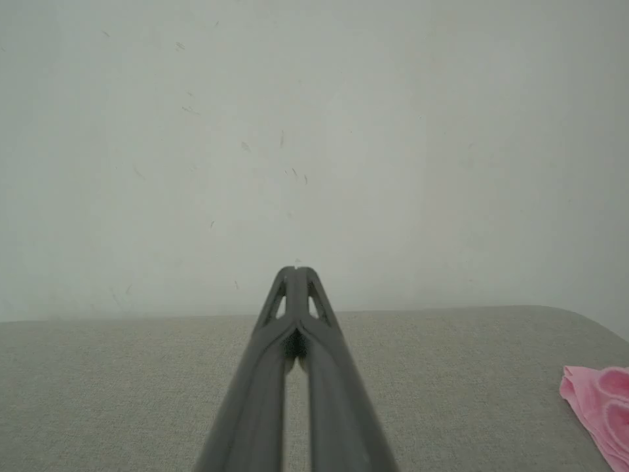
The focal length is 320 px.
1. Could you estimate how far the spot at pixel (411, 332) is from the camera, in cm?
Approximately 40.4 cm.
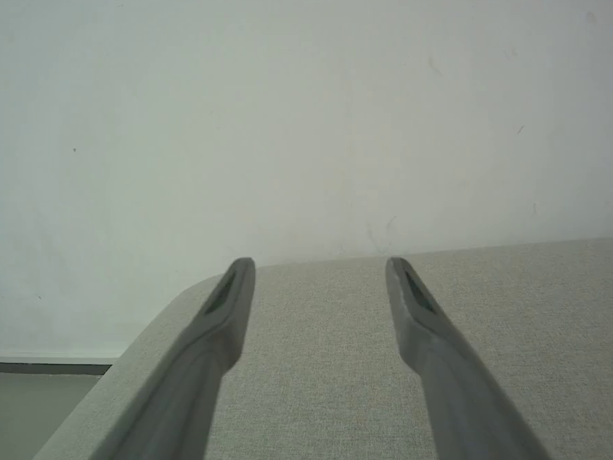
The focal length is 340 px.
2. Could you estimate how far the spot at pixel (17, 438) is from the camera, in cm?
Approximately 77.7 cm.
